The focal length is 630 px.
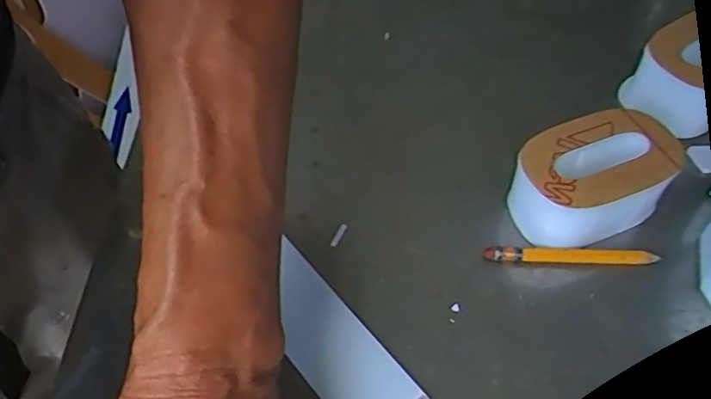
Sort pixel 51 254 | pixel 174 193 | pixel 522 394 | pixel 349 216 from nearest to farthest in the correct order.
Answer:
pixel 174 193
pixel 522 394
pixel 349 216
pixel 51 254

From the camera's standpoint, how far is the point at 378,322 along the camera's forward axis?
1.028ft

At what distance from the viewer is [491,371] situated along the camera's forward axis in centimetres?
30.3

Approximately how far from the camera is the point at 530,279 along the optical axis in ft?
1.101

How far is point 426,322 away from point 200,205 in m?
0.143

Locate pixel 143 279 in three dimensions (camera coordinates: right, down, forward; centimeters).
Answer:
(-7.8, 2.9, 23.1)

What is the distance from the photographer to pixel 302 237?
0.344 metres

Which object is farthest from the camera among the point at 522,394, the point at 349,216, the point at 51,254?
the point at 51,254

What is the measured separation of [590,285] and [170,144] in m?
0.228

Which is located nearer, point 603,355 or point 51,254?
point 603,355

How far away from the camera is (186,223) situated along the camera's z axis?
0.735 feet

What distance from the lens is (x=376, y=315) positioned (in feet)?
1.036

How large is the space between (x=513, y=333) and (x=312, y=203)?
0.430ft

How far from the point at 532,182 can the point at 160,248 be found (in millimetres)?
187

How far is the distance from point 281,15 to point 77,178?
0.730 ft

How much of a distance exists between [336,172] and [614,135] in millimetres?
156

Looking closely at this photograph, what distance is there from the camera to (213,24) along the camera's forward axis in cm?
22.2

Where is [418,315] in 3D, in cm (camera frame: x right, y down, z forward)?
(3.2, 5.9, 31.9)

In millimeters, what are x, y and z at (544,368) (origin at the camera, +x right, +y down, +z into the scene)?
(92, 82, 305)

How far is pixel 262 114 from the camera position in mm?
234

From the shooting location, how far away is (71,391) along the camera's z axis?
0.301m

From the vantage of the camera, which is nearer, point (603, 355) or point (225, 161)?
point (225, 161)
